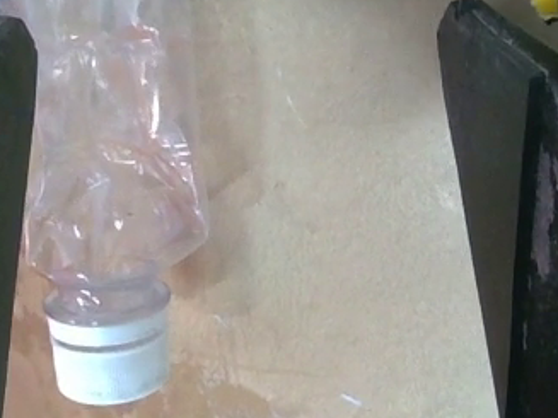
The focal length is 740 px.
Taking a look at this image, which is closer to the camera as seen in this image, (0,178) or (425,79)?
(0,178)

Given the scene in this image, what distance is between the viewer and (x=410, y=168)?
167 millimetres

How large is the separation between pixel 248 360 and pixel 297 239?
34 millimetres

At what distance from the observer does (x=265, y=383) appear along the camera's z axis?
186 millimetres

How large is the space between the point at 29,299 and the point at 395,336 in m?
0.129

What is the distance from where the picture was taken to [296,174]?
0.184m

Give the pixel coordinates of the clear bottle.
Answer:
(91,108)

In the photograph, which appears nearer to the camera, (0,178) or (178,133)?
(0,178)

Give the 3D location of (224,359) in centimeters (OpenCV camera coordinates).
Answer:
(-1.5, 3.9, 19.4)

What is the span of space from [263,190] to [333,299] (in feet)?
0.111

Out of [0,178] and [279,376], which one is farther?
[279,376]

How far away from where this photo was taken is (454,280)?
0.160 meters

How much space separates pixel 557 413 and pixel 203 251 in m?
0.120

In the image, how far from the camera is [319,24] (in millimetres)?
183

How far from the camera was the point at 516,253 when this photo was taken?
0.335 feet

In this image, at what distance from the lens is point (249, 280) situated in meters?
0.191

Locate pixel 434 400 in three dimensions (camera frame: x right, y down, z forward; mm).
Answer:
(33, 40, 161)

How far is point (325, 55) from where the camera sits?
181 mm
